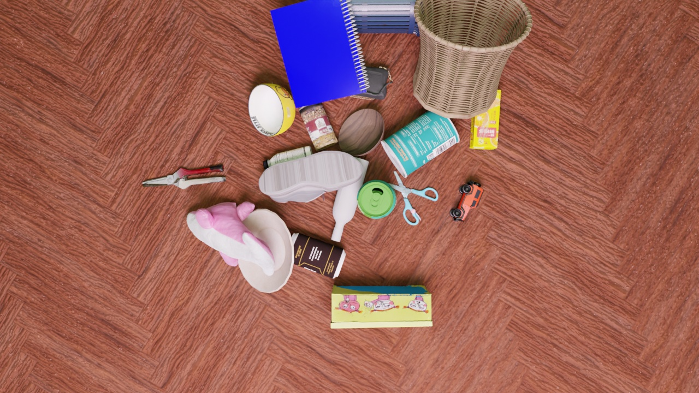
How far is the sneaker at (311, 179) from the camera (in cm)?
113.6
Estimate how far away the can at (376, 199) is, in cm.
110.3
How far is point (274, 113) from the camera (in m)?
1.105
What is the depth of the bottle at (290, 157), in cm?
116.1
